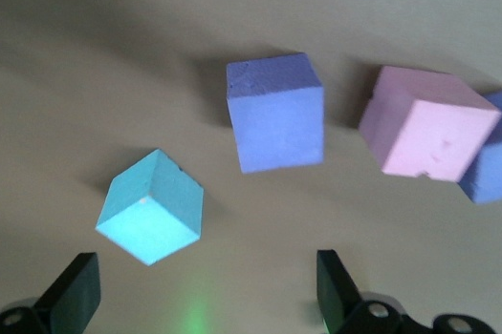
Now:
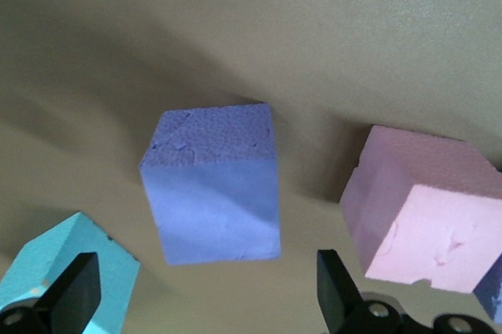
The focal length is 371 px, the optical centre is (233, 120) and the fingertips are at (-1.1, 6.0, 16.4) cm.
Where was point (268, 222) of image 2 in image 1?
[315, 135]
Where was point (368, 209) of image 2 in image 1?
[382, 125]
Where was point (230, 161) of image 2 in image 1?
[291, 91]
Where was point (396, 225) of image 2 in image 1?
[404, 132]
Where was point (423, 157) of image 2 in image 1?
[421, 84]
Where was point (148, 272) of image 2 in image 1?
[210, 195]
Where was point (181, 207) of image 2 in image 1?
[255, 127]
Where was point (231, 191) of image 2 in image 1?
[290, 113]
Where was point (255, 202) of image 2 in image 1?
[306, 120]
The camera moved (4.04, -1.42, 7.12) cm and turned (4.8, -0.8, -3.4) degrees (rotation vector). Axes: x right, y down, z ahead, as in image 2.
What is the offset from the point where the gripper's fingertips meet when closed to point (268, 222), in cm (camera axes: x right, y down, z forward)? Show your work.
Match in image 1: (315, 135)
Lens distortion: small
Corrected for the turn = (315, 135) rotated by (-4.8, 0.8, 3.4) degrees = (319, 171)
Shift in x = 319 - 268 = 51 px
Pixels from centre = 319 - 233 = 86 px
Depth = (focal length * move right - pixels from centre * move ahead) / shift = (371 * 4.04 - 86 * 7.12) / 51 = (1498.84 - 612.32) / 51 = 886.52 / 51 = 17.4 cm
Right of the camera = (x - centre x) * depth / focal length = (268 - 233) * 17.4 / 371 = 1.6 cm
Down from the camera = (y - centre y) * depth / focal length = (222 - 120) * 17.4 / 371 = 4.8 cm
From the fingertips = (right, down, depth) - fingertips = (1.6, 4.8, 17.4) - (-1.1, 6.0, 16.4) = (2.7, -1.2, 1.0) cm
If I closed now, would that point be between the fingertips? maybe
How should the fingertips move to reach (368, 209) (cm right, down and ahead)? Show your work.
Match in image 1: (382, 125)
Lens distortion: small
Corrected for the turn = (382, 125) rotated by (-4.8, 0.8, 3.4) degrees = (387, 165)
Shift in y = 165 - 209 = -44 px
Pixels from centre = 165 - 120 = 45 px
Depth = (focal length * move down - pixels from centre * move ahead) / shift = (371 * (-1.42) - 45 * 7.12) / (-44) = (-526.82 - 320.4) / (-44) = -847.22 / (-44) = 19.3 cm
Right of the camera = (x - centre x) * depth / focal length = (368 - 233) * 19.3 / 371 = 7.0 cm
Down from the camera = (y - centre y) * depth / focal length = (209 - 120) * 19.3 / 371 = 4.6 cm
From the fingertips = (right, down, depth) - fingertips = (7.0, 4.6, 19.3) - (-1.1, 6.0, 16.4) = (8.1, -1.4, 2.9) cm
If I closed now, would that point be between the fingertips? no
